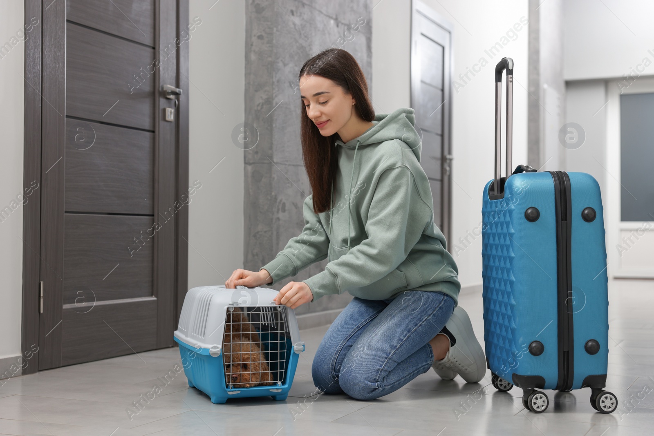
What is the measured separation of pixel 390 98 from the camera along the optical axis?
4.14 meters

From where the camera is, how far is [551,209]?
61.3 inches

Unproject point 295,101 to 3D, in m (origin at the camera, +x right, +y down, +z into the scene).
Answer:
(-0.15, -0.56, 3.17)

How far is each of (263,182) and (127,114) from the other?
737 millimetres

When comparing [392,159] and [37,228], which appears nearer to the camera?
[392,159]

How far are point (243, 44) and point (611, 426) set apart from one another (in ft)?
7.49

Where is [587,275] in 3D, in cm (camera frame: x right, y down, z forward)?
(61, 13, 157)

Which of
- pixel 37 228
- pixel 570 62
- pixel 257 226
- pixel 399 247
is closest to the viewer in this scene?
pixel 399 247

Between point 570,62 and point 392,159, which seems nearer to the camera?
point 392,159

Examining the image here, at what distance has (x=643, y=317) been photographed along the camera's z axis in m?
3.75

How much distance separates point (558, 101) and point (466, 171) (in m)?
2.70

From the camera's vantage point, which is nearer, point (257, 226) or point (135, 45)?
point (135, 45)

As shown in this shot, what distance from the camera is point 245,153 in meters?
3.06

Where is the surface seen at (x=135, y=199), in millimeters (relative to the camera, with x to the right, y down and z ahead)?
(-729, -71, 2527)

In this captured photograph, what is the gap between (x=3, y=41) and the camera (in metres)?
2.02

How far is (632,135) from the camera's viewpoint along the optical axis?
7461 mm

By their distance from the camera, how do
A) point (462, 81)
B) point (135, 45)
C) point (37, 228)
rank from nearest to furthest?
point (37, 228) < point (135, 45) < point (462, 81)

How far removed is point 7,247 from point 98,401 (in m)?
0.63

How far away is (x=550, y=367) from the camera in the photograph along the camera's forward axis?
1565 mm

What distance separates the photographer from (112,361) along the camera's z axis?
2.36 m

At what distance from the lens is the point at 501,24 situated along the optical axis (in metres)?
6.27

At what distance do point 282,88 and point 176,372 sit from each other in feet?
4.81

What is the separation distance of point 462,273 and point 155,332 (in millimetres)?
3083
